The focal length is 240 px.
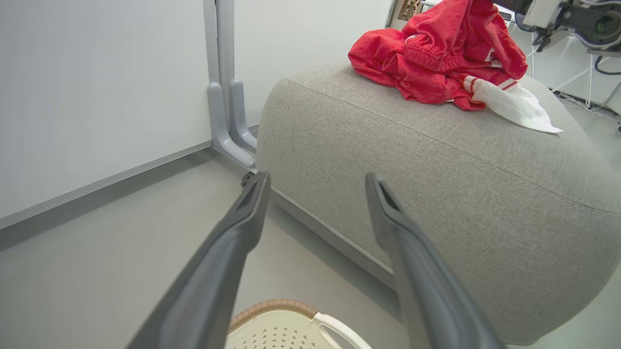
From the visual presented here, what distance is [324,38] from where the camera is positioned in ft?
2.833

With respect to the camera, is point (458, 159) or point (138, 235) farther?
point (138, 235)

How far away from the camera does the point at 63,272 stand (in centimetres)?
39.1

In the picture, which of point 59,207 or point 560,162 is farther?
point 59,207

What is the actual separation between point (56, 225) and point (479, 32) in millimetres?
812

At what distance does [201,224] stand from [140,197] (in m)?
0.174

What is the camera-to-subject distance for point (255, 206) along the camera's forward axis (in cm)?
8.2

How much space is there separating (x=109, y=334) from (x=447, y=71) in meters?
0.627

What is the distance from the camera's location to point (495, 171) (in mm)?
265

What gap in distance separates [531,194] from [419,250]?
276mm

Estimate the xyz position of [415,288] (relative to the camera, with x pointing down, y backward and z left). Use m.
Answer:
(0.031, -0.061, -0.027)

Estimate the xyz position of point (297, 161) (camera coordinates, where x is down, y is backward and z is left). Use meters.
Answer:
(-0.010, -0.412, 0.023)

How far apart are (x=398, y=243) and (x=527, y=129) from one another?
1.156 feet

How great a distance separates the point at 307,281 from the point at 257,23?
630 mm

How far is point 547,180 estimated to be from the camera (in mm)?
250

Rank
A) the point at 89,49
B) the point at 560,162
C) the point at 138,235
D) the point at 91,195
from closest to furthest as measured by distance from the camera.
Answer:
the point at 560,162, the point at 89,49, the point at 138,235, the point at 91,195

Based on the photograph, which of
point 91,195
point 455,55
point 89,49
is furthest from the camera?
point 91,195

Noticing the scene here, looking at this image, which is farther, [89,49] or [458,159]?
[89,49]

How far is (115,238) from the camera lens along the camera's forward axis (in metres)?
0.462

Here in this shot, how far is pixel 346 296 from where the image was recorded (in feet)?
1.467

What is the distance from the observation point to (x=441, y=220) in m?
0.292

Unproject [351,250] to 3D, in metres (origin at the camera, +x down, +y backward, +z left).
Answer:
(0.146, -0.419, -0.072)

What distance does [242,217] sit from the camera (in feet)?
0.252
